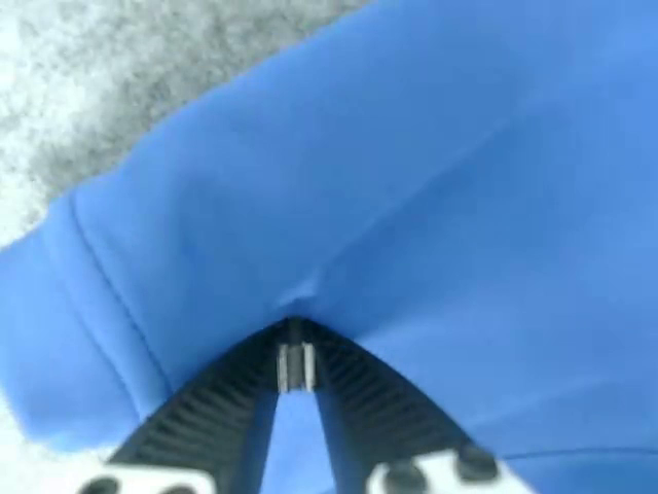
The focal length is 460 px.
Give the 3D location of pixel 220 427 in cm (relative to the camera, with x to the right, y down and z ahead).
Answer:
(-2.0, 3.4, 8.8)

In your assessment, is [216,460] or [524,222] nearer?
[216,460]

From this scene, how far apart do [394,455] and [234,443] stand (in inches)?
1.14

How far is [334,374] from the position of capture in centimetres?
10.2

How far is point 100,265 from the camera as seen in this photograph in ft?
0.296

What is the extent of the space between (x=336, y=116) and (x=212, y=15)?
1.18 inches

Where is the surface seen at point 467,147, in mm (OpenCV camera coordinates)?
(29, -21, 96)

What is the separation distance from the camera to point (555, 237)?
0.106 meters

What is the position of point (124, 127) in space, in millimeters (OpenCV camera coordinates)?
(-42, -25, 96)

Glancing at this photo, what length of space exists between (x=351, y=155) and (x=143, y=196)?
4.1 cm

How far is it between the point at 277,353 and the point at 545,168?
0.237 feet

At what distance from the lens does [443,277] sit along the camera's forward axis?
0.110 m

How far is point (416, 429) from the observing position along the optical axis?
0.285 ft

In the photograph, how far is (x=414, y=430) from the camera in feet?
0.285

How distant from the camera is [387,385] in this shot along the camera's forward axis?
0.323 feet

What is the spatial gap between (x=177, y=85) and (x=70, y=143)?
0.026m

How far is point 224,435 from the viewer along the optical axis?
0.284ft

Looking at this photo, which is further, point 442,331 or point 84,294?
point 442,331

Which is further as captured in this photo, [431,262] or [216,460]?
[431,262]

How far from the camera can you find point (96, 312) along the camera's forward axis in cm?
9.3

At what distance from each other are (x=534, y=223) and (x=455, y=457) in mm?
55
